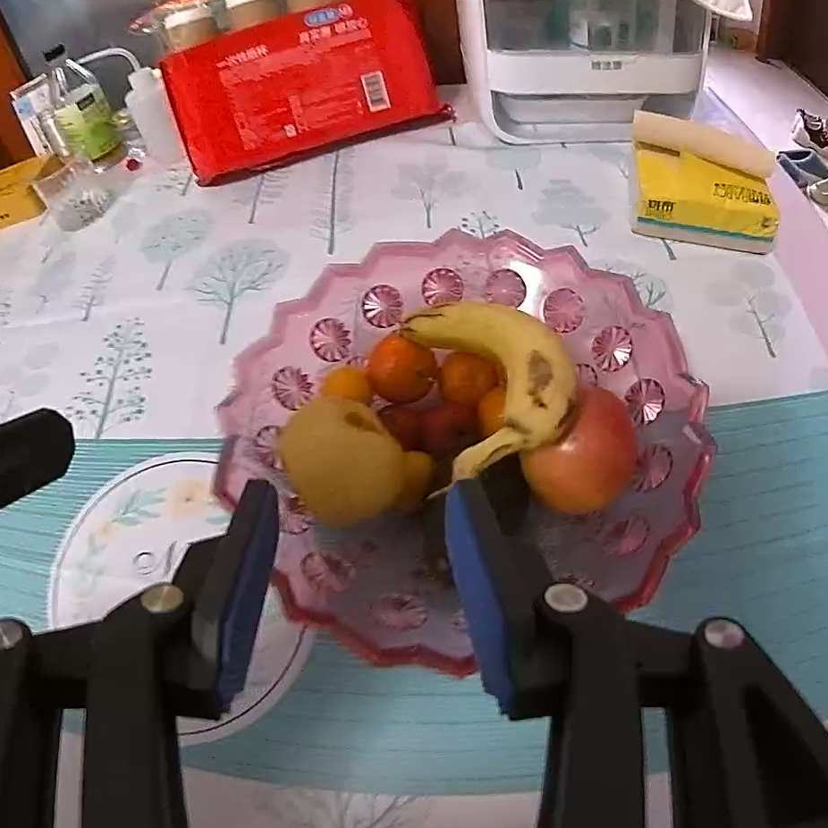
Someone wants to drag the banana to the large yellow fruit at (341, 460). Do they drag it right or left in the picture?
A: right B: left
B
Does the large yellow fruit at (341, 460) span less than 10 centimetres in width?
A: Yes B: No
A
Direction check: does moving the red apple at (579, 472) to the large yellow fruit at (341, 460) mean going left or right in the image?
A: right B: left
B
